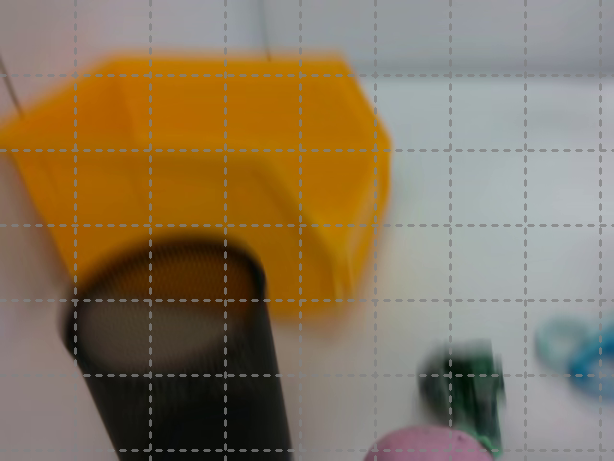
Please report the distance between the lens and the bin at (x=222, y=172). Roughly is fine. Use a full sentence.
The bin at (x=222, y=172) has a depth from the camera of 0.31 meters.
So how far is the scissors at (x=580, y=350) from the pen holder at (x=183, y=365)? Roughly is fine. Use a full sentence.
Between the scissors at (x=580, y=350) and the pen holder at (x=183, y=365), the distance is 0.22 meters.
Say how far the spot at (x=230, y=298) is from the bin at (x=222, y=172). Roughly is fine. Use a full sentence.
From the spot at (x=230, y=298) to the bin at (x=222, y=172) it is 0.07 meters.
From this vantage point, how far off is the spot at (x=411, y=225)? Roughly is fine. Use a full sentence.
The estimated depth of the spot at (x=411, y=225) from the camera is 0.44 meters.
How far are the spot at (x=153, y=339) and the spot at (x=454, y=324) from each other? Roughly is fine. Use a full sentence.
The real-world distance between the spot at (x=153, y=339) and the spot at (x=454, y=324) is approximately 0.18 meters.
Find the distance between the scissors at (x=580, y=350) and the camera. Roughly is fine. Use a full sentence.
In camera coordinates, the scissors at (x=580, y=350) have a depth of 0.32 meters.
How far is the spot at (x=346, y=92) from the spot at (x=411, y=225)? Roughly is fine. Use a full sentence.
Going straight from the spot at (x=346, y=92) to the spot at (x=411, y=225) covers 0.11 meters.
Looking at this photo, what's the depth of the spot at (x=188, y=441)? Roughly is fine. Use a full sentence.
The picture puts the spot at (x=188, y=441) at a depth of 0.23 meters.
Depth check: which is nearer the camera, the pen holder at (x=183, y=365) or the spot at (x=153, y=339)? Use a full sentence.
Looking at the pen holder at (x=183, y=365) and the spot at (x=153, y=339), the camera sits closer to the pen holder at (x=183, y=365).
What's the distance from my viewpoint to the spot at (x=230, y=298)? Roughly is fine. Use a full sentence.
The camera sees the spot at (x=230, y=298) at a depth of 0.28 meters.
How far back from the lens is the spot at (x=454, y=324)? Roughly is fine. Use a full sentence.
The spot at (x=454, y=324) sits 0.35 meters from the camera.
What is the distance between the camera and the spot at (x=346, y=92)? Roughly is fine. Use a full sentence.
Seen from the camera, the spot at (x=346, y=92) lies at a depth of 0.40 meters.
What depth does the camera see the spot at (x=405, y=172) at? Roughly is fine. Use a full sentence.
The distance from the camera to the spot at (x=405, y=172) is 0.51 meters.
